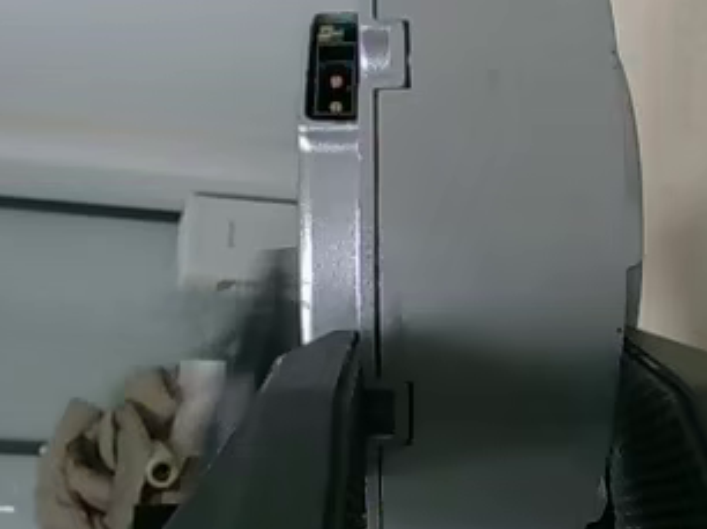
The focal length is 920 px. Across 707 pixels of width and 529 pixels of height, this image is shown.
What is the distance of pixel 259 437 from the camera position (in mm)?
73

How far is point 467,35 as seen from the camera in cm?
9.5

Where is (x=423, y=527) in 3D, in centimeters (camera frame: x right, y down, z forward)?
(0.8, 2.8, 9.8)

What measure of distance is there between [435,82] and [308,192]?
0.020m

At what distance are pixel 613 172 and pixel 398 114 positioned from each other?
22mm

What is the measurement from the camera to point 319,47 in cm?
10.8

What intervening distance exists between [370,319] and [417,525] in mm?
25

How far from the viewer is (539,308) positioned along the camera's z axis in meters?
0.088

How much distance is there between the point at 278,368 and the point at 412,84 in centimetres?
3.2

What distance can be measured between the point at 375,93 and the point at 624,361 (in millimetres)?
36

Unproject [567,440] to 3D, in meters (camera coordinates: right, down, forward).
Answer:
(0.022, 0.018, 0.092)

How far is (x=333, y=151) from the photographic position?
0.331 feet

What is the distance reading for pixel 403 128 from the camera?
0.299 feet

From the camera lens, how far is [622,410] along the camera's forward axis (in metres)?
0.089

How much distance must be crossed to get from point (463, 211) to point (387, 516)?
0.111ft

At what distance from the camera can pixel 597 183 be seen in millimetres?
90

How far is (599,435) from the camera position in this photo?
9.1 cm

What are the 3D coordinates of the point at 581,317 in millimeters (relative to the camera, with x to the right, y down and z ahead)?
(22, 5, 88)
